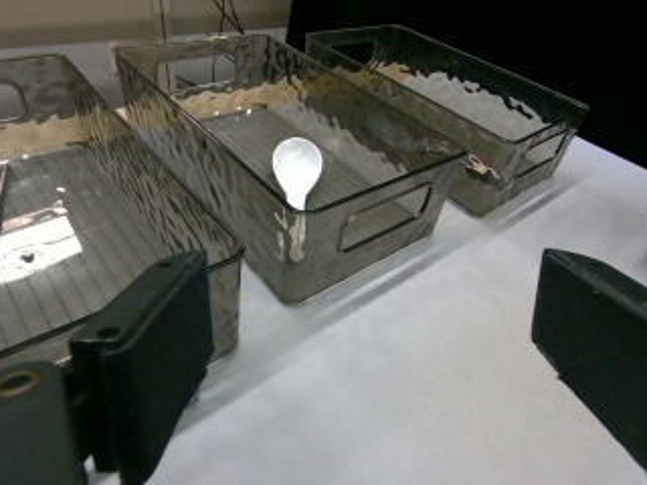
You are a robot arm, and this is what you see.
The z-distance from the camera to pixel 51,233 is 30 centimetres.
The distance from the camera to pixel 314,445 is 22 centimetres.
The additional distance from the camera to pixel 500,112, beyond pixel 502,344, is 20 centimetres.
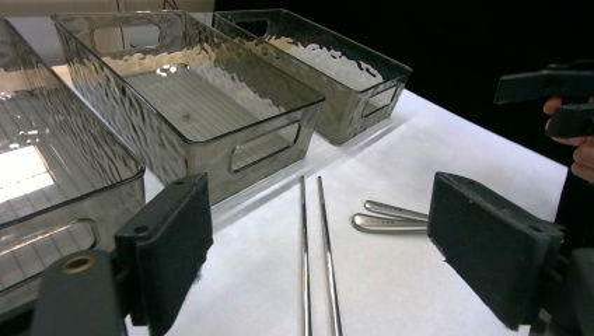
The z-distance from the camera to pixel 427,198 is 34 centimetres.
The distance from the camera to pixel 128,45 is 39 centimetres.
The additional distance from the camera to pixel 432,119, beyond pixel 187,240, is 42 centimetres.
